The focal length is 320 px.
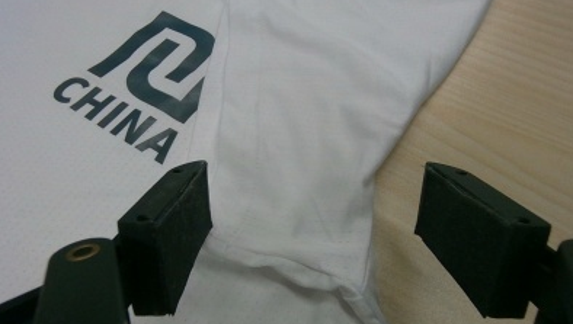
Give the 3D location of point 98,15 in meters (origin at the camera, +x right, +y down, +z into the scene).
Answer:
(-0.113, -0.088, 0.186)

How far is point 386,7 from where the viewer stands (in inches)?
7.32

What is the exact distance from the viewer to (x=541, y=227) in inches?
2.41

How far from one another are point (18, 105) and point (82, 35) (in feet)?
0.17

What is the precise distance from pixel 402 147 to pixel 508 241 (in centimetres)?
8.0

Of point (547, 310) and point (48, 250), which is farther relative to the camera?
point (48, 250)

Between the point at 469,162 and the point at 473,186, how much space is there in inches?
2.65

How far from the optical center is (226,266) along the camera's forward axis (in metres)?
0.12

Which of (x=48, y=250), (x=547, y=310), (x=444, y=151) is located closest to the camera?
(x=547, y=310)

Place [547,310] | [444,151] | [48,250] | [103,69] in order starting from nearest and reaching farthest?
[547,310]
[48,250]
[444,151]
[103,69]

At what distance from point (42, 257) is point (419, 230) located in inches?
5.44

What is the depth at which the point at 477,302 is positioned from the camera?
0.07 metres

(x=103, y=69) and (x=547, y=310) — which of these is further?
(x=103, y=69)

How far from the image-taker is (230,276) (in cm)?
11.4

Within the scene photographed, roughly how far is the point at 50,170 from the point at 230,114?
8.1 cm

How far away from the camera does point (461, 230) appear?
0.250 feet

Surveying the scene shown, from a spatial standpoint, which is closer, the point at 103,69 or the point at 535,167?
the point at 535,167

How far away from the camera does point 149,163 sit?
13.6 cm

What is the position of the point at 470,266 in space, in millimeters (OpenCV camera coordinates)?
(43, 24, 73)

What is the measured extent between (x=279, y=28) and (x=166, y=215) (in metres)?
0.14

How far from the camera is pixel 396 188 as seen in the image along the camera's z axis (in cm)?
13.0

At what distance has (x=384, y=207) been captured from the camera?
0.13 meters

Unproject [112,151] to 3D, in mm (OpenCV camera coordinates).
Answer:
(-77, -5, 139)
